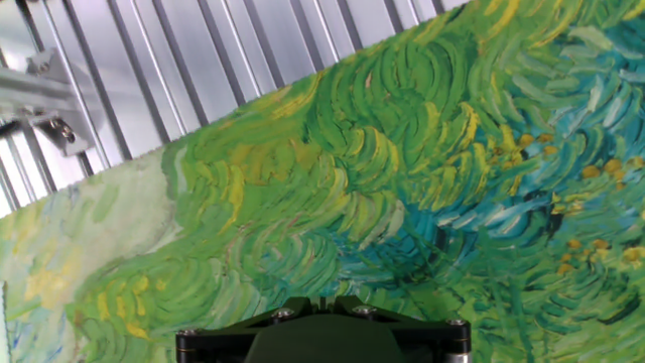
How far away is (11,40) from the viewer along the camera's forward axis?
419mm

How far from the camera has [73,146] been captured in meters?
0.413

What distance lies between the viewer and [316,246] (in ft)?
1.364

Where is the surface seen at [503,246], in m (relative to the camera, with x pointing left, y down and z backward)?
(-0.159, 0.053, -0.411)

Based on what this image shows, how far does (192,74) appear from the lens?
41.5 centimetres

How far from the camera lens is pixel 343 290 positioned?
0.418 meters

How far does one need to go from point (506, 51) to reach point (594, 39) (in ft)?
0.249

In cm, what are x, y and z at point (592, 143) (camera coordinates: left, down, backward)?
(-23.4, -3.9, -40.3)

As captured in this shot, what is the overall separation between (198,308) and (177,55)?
0.756 feet

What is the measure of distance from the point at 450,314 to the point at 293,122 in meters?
0.225

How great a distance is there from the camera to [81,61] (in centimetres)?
41.8

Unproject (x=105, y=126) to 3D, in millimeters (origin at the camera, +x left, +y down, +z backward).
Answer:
(203, -56, -419)

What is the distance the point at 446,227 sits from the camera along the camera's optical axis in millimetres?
411

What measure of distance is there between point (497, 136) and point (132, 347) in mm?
380

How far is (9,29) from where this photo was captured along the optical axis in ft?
1.372

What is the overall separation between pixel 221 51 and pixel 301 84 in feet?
0.261

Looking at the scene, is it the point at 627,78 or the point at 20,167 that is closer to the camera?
the point at 627,78

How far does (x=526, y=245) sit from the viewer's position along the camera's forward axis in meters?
0.410

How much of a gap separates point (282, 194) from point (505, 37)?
0.240 metres
